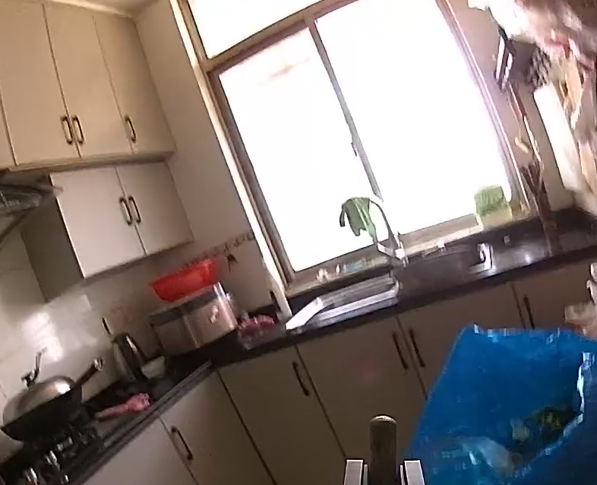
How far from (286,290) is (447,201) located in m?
0.840

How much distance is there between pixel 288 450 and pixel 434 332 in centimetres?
75.0

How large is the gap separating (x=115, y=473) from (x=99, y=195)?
1.106 m

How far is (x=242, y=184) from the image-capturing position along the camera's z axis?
86.83 inches

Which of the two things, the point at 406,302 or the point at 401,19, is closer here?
the point at 406,302

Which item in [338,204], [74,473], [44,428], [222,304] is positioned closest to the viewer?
[74,473]

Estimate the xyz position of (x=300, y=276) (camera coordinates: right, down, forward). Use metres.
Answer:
(0.009, 0.161, 2.226)

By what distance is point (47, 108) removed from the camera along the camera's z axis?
5.131ft

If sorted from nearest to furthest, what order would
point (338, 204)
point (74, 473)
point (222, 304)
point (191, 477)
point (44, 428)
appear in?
point (74, 473) < point (44, 428) < point (191, 477) < point (222, 304) < point (338, 204)

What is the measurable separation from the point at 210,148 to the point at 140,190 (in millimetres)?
380

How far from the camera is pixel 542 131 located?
1.502m

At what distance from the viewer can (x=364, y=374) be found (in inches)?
57.82

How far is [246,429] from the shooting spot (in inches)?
66.77

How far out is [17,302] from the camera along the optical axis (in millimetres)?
1600

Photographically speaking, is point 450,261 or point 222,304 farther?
point 222,304

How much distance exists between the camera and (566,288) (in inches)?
46.42

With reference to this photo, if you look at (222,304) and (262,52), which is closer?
(222,304)

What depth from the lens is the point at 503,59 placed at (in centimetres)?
126.1

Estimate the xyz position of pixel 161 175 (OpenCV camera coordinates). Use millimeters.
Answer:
(-671, -348, 2216)

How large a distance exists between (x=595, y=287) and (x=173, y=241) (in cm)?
176.1

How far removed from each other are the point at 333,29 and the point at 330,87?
11.26 inches

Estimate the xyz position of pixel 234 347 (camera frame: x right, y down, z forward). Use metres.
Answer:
(-0.246, 0.384, 1.718)

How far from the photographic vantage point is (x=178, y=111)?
87.11 inches
